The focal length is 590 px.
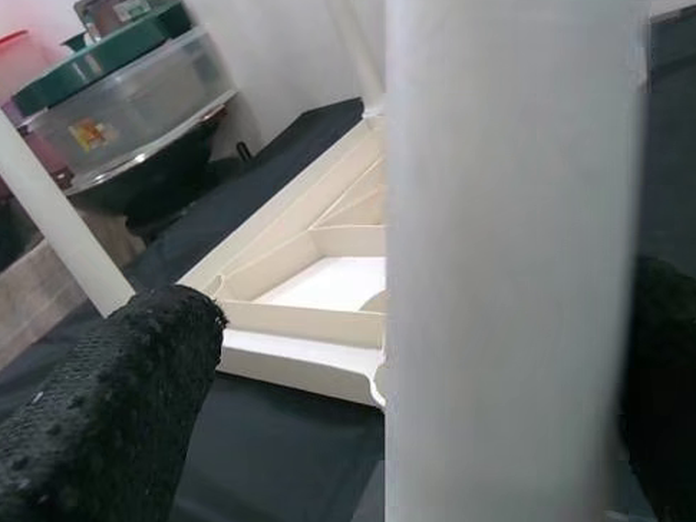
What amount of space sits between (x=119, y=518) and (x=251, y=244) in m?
0.529

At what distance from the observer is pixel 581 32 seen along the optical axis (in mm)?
63

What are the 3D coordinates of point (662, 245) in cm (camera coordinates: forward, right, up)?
(36.3, 19.7, 1.0)

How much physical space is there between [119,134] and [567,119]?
105.8 centimetres

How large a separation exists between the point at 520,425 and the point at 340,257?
0.468 meters

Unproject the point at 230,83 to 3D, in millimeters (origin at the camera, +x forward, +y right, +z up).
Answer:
(1158, -234, 352)

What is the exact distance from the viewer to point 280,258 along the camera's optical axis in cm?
54.0

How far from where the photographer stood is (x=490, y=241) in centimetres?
6.9

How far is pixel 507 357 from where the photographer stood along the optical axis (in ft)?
0.234

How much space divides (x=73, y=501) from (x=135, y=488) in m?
0.010

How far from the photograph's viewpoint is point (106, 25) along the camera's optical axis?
1196 mm

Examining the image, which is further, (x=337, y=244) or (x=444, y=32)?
(x=337, y=244)

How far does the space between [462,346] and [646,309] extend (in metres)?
0.025

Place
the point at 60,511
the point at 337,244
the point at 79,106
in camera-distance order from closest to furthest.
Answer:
the point at 60,511 < the point at 337,244 < the point at 79,106

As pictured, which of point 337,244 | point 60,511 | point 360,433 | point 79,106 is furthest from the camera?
point 79,106

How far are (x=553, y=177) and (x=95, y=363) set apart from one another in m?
0.057

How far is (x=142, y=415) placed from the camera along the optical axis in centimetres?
7.0

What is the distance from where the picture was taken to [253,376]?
44.5 cm

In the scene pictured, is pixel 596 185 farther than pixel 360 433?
No

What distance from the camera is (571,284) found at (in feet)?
0.228

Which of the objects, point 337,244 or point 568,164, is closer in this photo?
point 568,164

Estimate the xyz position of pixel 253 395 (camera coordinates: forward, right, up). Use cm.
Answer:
(43.0, -6.9, -9.8)

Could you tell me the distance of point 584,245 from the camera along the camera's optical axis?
0.069 metres
